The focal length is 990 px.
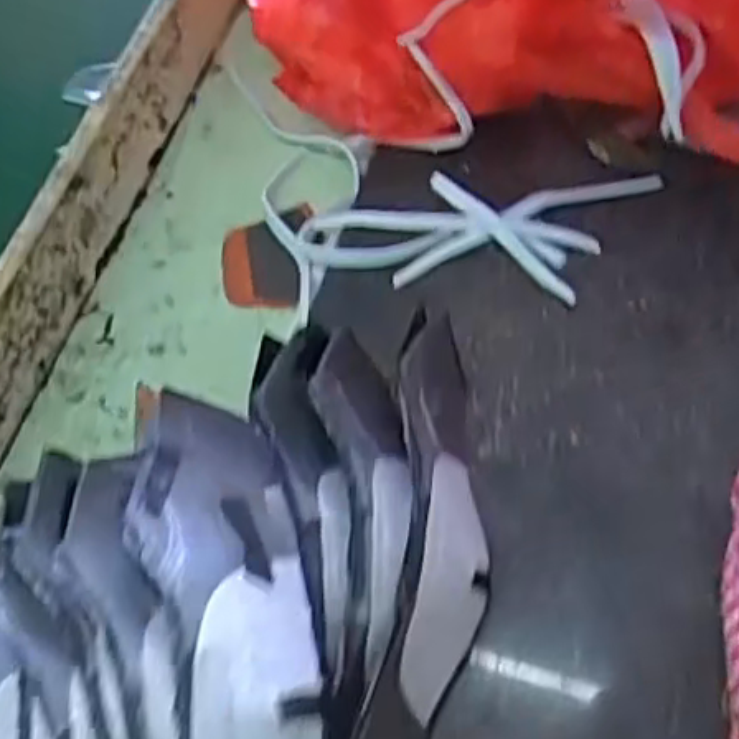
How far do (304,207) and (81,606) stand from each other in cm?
36.8

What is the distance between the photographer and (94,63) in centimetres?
201.0

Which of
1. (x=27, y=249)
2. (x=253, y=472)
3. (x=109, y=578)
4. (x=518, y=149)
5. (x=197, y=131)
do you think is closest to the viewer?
(x=109, y=578)

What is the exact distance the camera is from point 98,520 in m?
0.566

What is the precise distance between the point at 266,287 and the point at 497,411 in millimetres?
208

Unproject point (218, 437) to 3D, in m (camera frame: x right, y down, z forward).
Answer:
(-0.092, 0.041, 0.617)

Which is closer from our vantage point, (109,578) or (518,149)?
(109,578)

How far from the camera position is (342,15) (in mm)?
724

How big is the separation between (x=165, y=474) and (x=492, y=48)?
14.85 inches

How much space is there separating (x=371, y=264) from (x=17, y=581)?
315mm

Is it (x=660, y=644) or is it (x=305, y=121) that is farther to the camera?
(x=305, y=121)

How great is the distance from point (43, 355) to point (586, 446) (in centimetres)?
39.2

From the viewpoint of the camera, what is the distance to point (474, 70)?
71.2 centimetres

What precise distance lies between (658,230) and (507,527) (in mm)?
247

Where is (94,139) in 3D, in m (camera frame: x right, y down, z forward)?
(-0.197, -0.166, 0.722)

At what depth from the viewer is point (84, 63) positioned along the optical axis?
2020mm

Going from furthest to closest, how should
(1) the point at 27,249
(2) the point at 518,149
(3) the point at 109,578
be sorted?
(2) the point at 518,149 > (1) the point at 27,249 > (3) the point at 109,578

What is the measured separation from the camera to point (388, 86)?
0.739 metres

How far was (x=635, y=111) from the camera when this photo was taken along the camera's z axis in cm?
73.1

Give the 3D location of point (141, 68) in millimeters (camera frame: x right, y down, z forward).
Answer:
(-174, -231, 764)

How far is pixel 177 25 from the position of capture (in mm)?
790

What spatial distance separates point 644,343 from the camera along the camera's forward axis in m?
0.676

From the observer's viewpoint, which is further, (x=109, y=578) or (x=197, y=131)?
(x=197, y=131)
